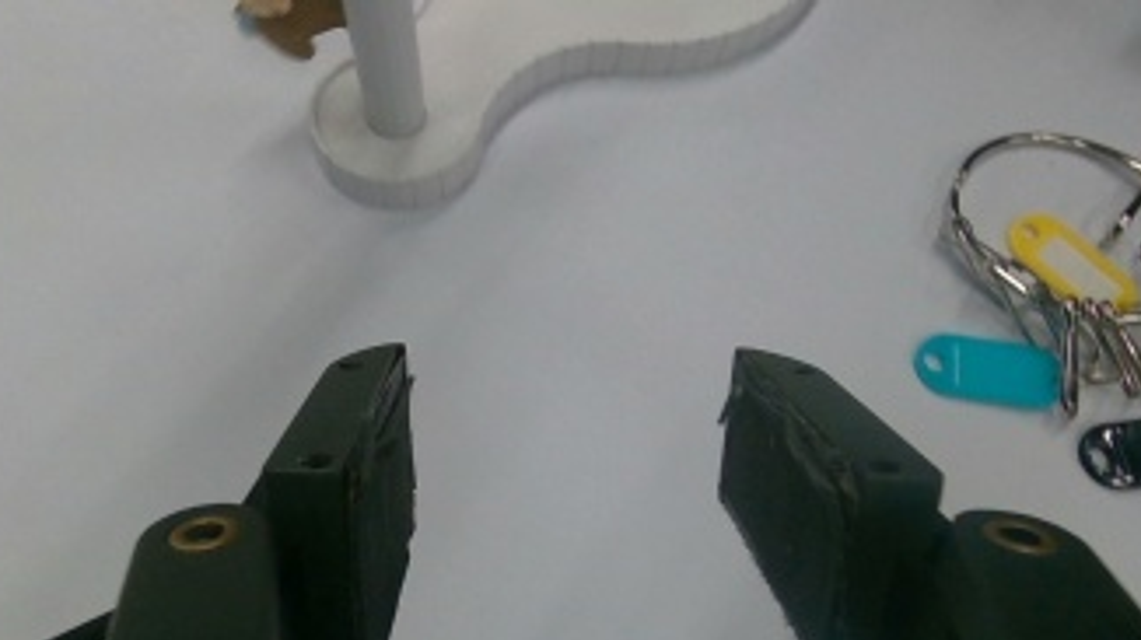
Which side of the image, right or left, is farther from the yellow tag located at (1055,253)?
Answer:
left
Laying a cloth over one half of the frame, right or left, which half leaves the teal tag located at (971,368) covered?
Answer:
right
If you crop this photo from the bottom edge upward, is the teal tag located at (971,368) the last of the two to be cut away, compared with the yellow tag located at (1055,253)?
Answer:
no
Printing this photo line by line beginning at the top, would the teal tag located at (971,368) start printing earlier than the yellow tag located at (1055,253)?
Answer:
no
